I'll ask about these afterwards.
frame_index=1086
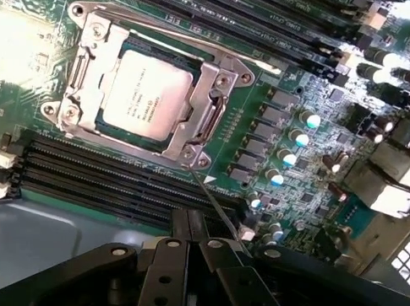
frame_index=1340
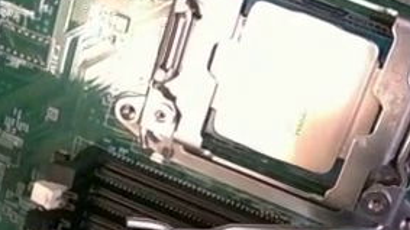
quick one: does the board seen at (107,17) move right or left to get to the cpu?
Right

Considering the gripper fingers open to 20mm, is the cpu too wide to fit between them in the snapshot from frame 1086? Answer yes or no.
Yes

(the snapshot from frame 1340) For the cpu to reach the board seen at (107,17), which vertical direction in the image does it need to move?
Up

